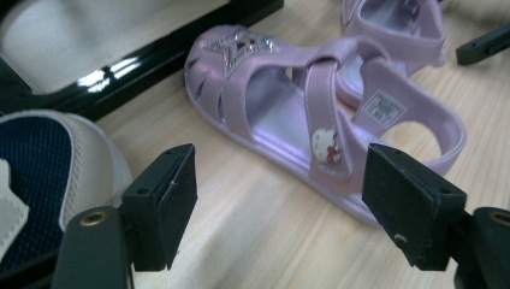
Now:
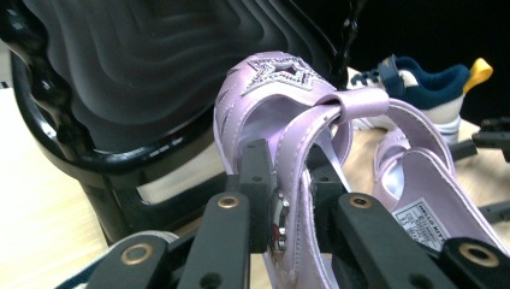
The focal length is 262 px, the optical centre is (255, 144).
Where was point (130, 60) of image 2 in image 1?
out of view
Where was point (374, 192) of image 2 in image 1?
[347, 34]
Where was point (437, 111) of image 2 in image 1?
out of view
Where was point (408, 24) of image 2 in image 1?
out of view
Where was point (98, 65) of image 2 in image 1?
out of view
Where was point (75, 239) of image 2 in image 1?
out of view
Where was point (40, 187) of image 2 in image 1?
out of view
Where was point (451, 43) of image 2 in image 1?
out of view
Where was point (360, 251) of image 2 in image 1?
on the gripper
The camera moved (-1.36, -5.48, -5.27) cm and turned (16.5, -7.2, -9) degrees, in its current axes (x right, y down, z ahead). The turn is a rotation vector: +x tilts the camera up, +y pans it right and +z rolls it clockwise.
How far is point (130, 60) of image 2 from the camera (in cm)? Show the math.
Match in image 1: out of view, so can't triangulate
Depth by eye ≈ 20.8 cm
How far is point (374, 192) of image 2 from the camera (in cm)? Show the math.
Match in image 1: (347, 34)
Lens distortion: small
With the camera's turn undone = (347, 34) rotated by (-16.5, 7.2, 9) degrees = (389, 129)
Shift in y = 129 − 192 = -63 px
Pixels from centre = 129 − 144 = -15 px
Depth = (focal length × move down − pixels from centre × move ahead) / shift = (262 × (-5.48) − (-15) × (-5.27)) / (-63) = (-1435.76 − 79.05) / (-63) = -1514.81 / (-63) = 24.0 cm
